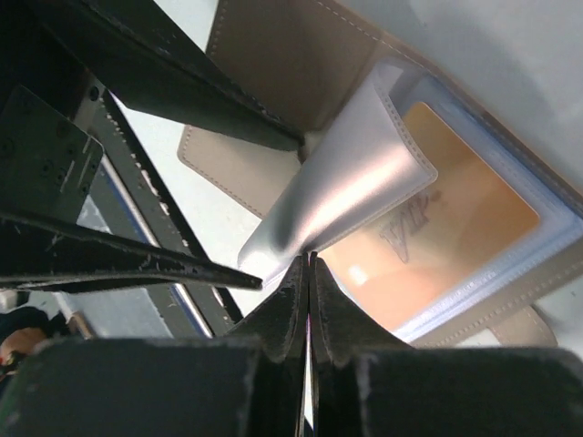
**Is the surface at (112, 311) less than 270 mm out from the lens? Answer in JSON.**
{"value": false}

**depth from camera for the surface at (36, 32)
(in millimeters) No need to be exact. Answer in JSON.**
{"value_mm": 122}

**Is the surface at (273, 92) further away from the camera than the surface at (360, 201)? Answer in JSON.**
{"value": true}

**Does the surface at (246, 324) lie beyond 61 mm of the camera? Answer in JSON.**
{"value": true}

